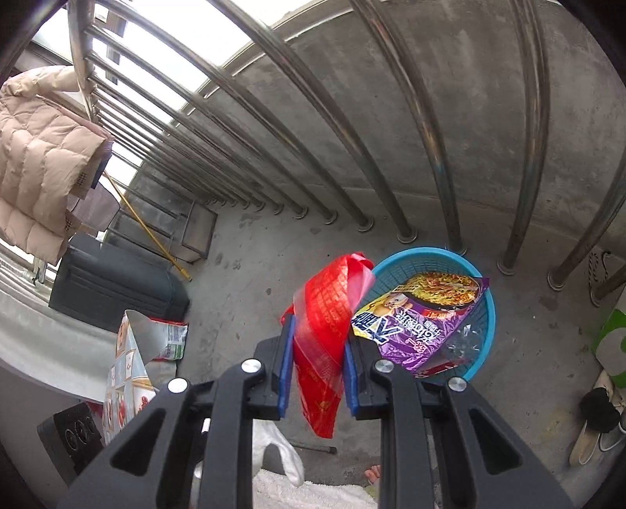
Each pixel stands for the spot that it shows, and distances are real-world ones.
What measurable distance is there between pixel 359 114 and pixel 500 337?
1.963 ft

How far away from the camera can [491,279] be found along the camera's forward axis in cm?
46.5

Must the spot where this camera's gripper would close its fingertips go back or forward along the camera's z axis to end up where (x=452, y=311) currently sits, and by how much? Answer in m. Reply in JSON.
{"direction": "forward", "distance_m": 0.157}

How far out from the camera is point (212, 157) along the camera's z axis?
762mm

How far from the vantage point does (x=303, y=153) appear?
19.00 inches

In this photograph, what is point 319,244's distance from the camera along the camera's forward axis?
82.2 cm

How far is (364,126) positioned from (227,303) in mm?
882

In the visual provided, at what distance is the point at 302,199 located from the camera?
92.8 cm

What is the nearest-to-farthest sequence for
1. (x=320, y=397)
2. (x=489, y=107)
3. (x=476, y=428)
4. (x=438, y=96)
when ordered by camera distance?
(x=476, y=428) → (x=320, y=397) → (x=489, y=107) → (x=438, y=96)

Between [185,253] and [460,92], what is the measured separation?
1445mm

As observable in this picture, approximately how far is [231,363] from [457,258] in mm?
873

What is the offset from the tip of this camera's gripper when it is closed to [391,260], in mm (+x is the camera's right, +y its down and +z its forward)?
(137, -42, 279)

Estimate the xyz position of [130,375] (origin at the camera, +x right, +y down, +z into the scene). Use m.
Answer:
(-0.373, 0.227, 0.345)

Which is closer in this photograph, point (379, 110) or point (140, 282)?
point (379, 110)

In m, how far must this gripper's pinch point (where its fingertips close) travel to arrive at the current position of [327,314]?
0.04

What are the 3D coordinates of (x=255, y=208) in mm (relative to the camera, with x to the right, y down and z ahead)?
(-288, -280, 1163)

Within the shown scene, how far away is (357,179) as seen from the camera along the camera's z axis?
75.3 cm

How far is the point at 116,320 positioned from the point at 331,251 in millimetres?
1122

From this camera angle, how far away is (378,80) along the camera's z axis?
33.5 cm

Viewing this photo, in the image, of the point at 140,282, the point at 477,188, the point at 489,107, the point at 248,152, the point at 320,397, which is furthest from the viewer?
the point at 140,282

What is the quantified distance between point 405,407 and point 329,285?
2.43 inches

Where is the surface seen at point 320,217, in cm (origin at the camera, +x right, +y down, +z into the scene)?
(2.6, -16.7, 86.4)

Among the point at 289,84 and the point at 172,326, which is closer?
the point at 289,84

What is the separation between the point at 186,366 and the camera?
1.06m

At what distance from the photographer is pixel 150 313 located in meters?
1.04

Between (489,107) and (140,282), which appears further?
(140,282)

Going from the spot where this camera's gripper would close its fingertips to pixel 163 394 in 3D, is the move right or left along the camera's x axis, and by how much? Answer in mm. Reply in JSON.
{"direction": "left", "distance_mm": 49}
